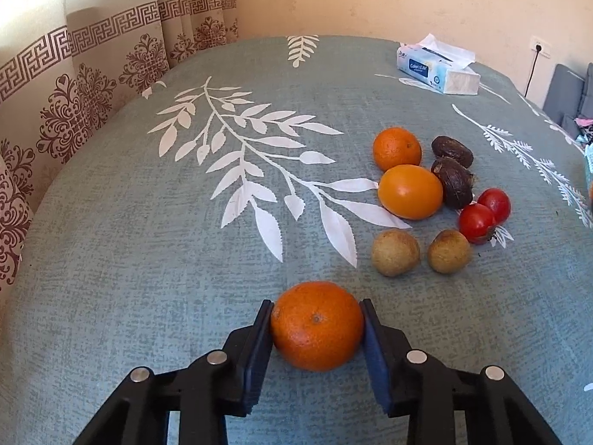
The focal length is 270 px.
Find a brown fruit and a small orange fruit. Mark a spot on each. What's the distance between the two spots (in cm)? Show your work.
Brown fruit: at (450, 252), depth ≈ 13.6 cm
Small orange fruit: at (318, 321), depth ≈ 9.6 cm
Difference across the image ≈ 7.8 cm
Depth difference = 13.6 - 9.6 = 4.0 cm
Distance = √(difference across the image² + depth difference²) = √(7.8² + 4.0²) = 8.8 cm
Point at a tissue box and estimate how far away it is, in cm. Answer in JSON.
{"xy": [421, 63], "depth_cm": 33.1}
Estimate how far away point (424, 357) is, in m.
0.073
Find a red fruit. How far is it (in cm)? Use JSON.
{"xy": [476, 219], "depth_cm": 15.2}
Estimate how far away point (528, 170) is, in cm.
22.4
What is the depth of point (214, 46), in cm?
58.8
